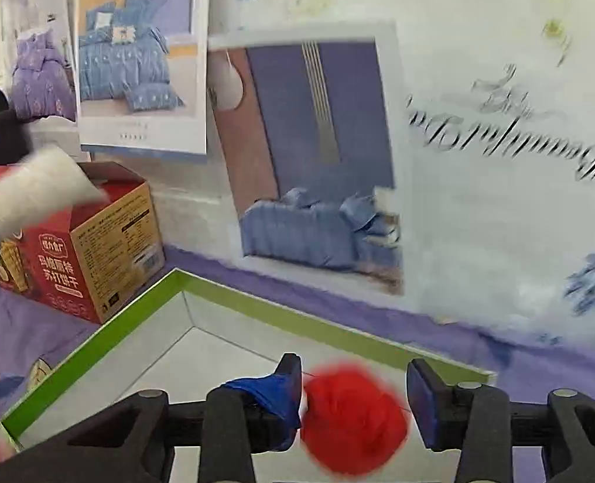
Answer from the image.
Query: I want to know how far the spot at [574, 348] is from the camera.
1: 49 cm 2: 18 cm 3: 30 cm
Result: 3
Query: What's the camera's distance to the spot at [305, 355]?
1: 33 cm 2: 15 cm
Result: 1
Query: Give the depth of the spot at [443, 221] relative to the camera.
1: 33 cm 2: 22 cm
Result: 1
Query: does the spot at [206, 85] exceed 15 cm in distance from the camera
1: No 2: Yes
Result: 2
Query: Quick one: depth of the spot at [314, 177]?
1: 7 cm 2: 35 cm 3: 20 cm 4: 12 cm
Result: 2
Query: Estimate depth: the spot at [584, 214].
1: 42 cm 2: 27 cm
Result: 2
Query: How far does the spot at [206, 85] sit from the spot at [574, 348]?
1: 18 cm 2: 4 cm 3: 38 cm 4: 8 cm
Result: 3
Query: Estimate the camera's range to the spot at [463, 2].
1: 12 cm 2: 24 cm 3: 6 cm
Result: 2
